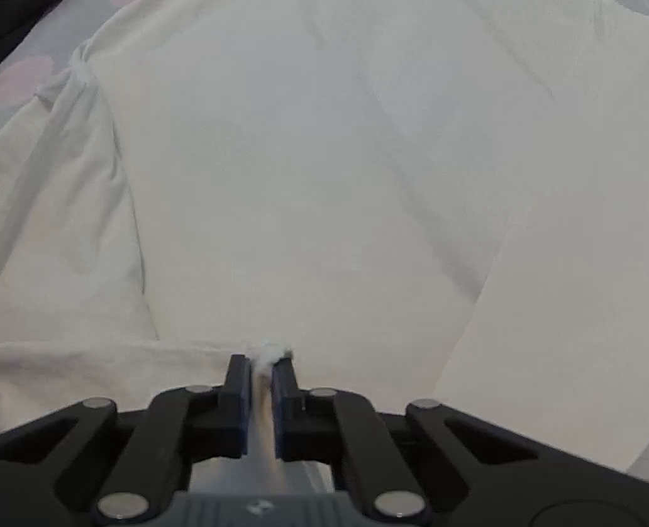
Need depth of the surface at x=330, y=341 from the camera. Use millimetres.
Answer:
221
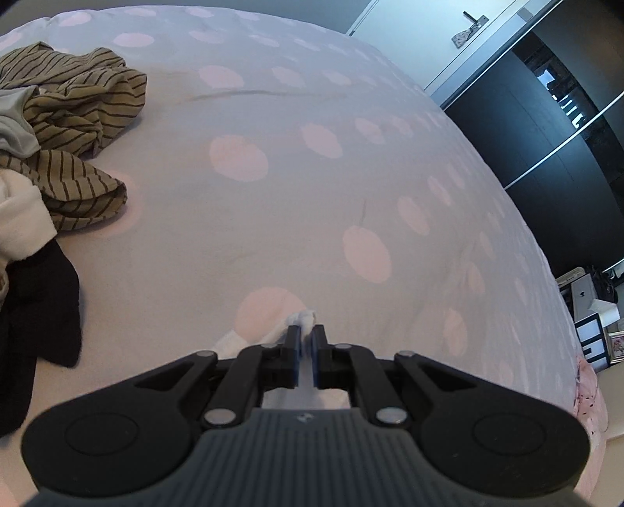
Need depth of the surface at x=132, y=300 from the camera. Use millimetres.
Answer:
185
